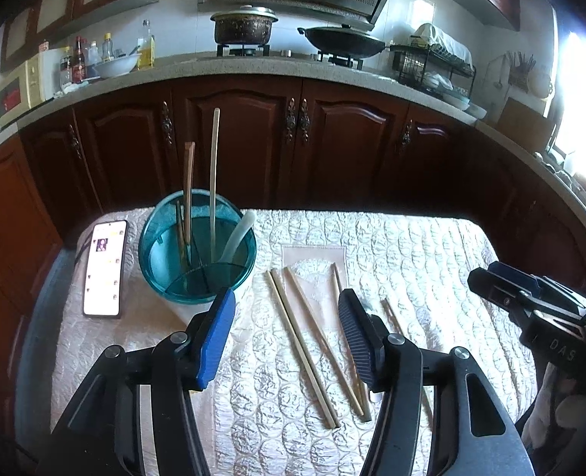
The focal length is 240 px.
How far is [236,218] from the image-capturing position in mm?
247

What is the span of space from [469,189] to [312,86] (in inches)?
31.76

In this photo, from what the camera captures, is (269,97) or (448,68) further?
(448,68)

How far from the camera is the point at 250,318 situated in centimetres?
29.5

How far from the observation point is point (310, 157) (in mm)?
789

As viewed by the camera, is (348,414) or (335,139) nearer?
(348,414)

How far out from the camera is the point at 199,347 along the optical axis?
0.072m

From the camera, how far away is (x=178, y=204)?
234 mm

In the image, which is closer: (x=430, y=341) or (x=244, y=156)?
(x=430, y=341)

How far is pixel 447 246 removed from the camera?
40.2 cm

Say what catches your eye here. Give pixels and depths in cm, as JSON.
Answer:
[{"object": "white spoon", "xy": [239, 237], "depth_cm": 23.7}, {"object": "phone", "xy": [104, 267], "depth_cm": 27.3}, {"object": "teal-rimmed utensil cup", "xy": [197, 251], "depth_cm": 25.8}]

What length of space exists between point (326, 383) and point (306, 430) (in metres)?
0.064

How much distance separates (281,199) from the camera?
896mm

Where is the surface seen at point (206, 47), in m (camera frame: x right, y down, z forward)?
(-0.421, -0.951, 0.830)

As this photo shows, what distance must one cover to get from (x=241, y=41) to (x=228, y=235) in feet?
2.591

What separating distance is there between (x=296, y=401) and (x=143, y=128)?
82.0 centimetres

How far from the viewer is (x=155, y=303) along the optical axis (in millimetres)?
278

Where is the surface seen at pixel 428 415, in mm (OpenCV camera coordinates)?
(179, 230, 203)
